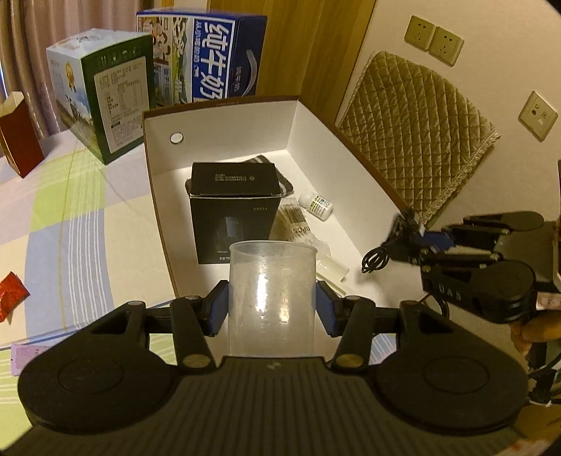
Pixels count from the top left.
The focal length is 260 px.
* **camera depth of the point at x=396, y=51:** 57.1 cm
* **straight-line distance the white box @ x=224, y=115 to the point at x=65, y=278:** 31.5 cm
